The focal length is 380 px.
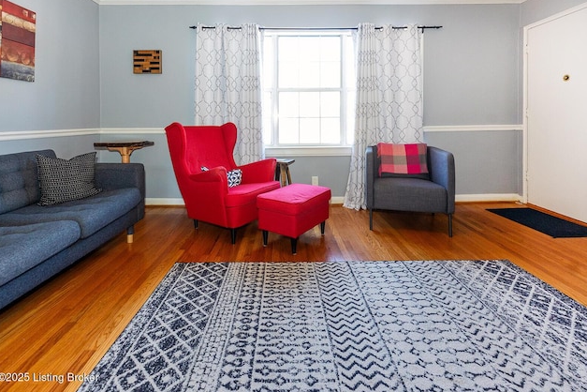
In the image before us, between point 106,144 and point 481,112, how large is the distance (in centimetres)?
440

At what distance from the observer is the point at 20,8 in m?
3.10

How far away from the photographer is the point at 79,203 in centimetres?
281

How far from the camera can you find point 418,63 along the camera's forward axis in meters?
4.59

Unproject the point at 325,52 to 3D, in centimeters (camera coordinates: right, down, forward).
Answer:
(40, -180, 477)

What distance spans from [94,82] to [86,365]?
386 centimetres

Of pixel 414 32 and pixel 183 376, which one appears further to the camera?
pixel 414 32

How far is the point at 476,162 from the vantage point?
4845 mm

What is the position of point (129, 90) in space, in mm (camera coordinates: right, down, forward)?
(-2014, -1296, 4659)

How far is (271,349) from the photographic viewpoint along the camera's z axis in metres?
1.68

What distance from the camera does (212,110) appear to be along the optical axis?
15.0 feet

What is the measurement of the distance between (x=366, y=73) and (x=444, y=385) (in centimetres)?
385

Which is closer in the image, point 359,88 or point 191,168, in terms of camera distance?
point 191,168

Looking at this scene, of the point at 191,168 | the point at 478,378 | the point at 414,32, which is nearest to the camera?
the point at 478,378

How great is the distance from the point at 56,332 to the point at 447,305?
78.9 inches

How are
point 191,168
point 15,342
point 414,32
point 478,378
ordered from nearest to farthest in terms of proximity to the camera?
point 478,378 → point 15,342 → point 191,168 → point 414,32

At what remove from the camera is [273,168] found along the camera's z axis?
12.3 ft

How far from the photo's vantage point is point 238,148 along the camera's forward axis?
4.63 metres

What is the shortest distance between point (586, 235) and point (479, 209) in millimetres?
1197

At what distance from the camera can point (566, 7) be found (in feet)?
12.8

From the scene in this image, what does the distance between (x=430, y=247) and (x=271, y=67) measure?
295 centimetres

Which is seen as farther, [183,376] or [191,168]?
[191,168]

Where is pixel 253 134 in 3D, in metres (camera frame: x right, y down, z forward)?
(-0.49, -0.75, 4.60)
